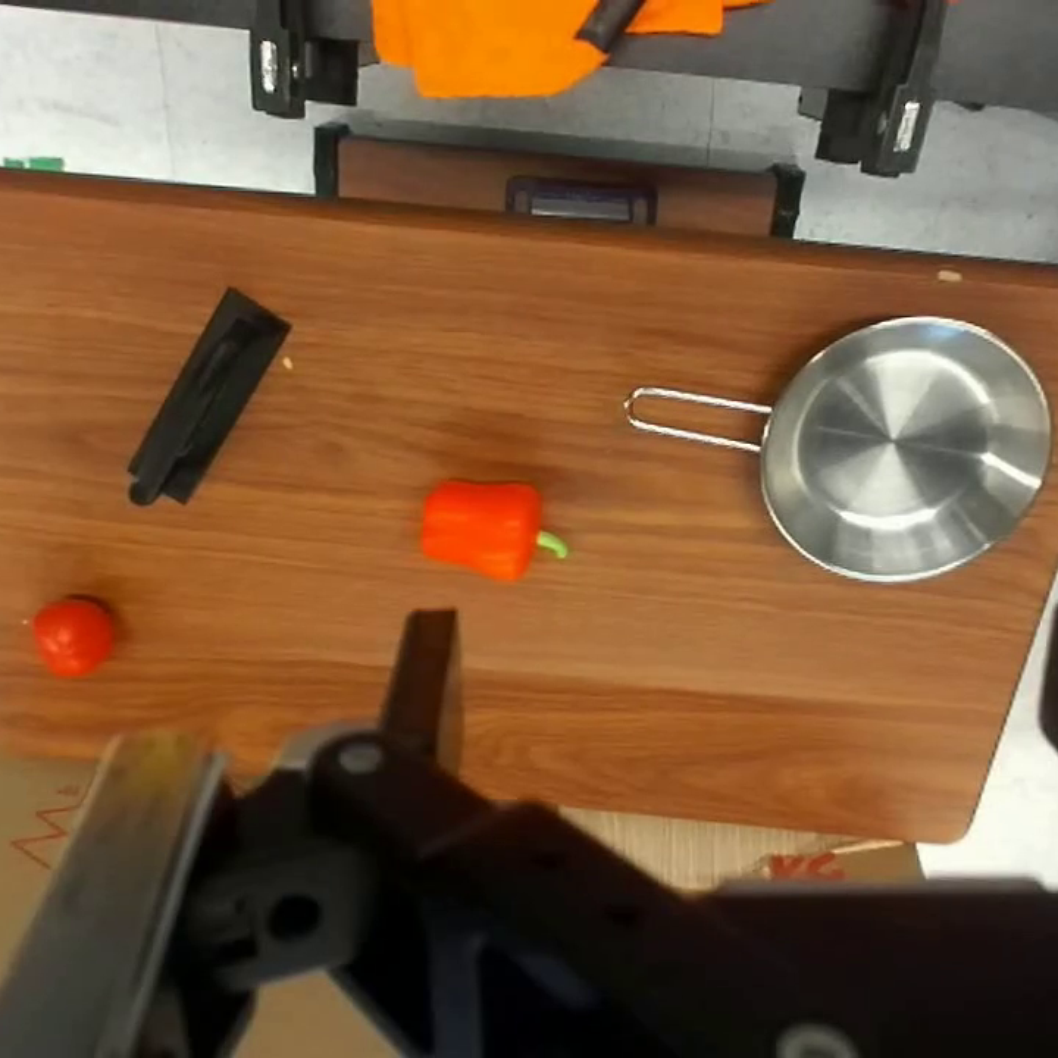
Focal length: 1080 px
If the picture were rotated 90 degrees to the left, would the orange-red pepper located at [482, 534] sit below or above the red tomato located at [71, 626]?
(A) above
(B) below

(A) above

Would a robot be mistaken if it reported that the orange-red pepper located at [482, 534] appears left of the red tomato located at [71, 626] in the camera image?
(A) no
(B) yes

(B) yes

